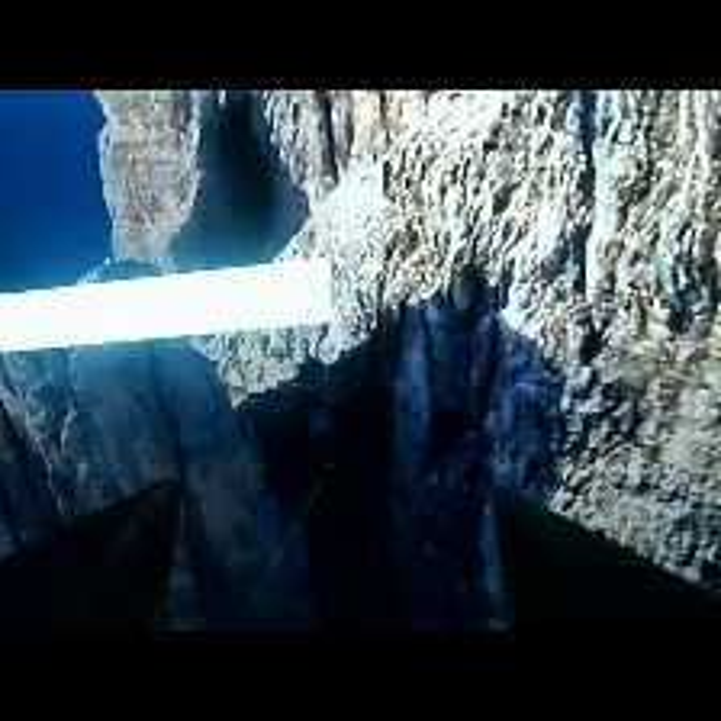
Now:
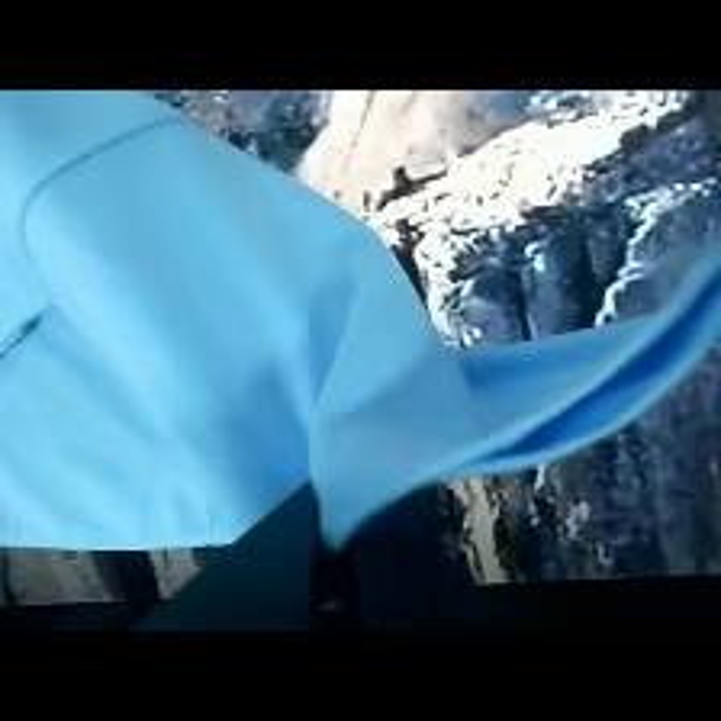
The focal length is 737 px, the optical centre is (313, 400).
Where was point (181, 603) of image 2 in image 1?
on the gripper
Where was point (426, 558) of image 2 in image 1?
on the gripper
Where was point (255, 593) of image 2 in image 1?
on the gripper
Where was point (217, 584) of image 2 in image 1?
on the gripper
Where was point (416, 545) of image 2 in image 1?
on the gripper
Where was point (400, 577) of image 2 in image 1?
on the gripper
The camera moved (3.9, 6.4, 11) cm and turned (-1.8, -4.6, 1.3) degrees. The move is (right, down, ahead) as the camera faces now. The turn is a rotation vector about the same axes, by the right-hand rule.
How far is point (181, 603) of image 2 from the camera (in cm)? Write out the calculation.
In image 1: it moves with the camera, so can't triangulate
Depth ≈ 13.4 cm
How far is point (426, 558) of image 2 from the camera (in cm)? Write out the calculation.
In image 1: it moves with the camera, so can't triangulate
Depth ≈ 14.3 cm
